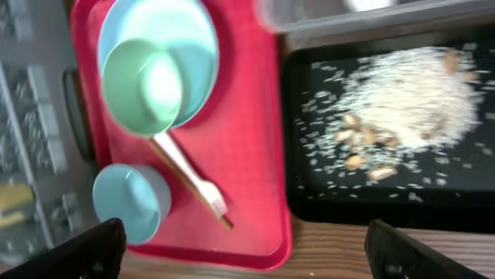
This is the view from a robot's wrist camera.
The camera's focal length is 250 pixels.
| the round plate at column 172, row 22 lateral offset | 4 inches to the left |
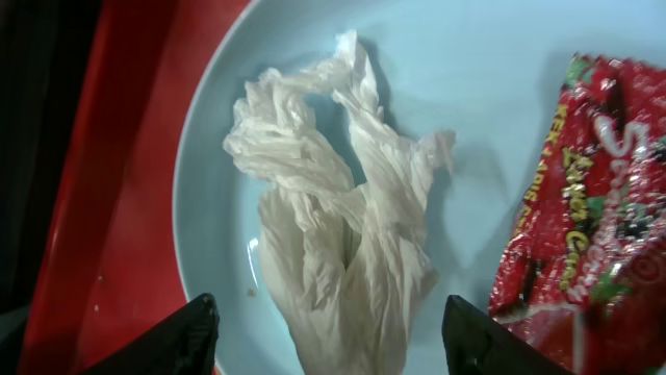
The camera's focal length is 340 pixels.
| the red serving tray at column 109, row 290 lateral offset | 4 inches to the left |
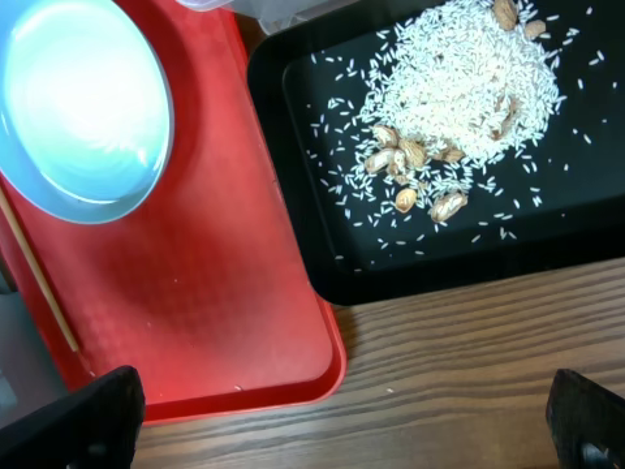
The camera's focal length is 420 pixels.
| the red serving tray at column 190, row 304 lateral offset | 6 inches to the left |
